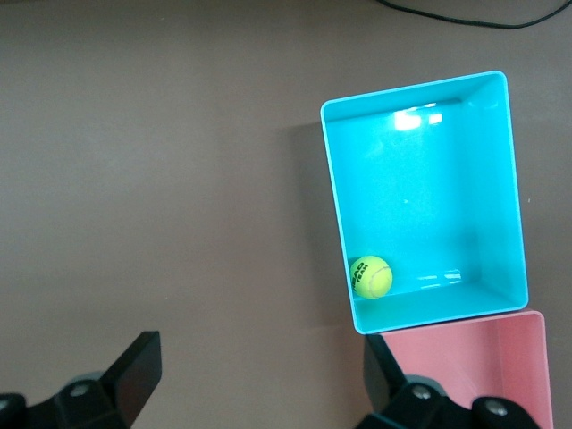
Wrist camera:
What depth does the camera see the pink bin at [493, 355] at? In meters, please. 0.576 meters
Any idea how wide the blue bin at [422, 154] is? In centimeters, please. 25.0 centimeters
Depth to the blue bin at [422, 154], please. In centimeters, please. 54.7 centimeters
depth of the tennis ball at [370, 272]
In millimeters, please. 514 millimeters
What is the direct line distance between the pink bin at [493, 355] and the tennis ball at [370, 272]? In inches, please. 10.9 inches
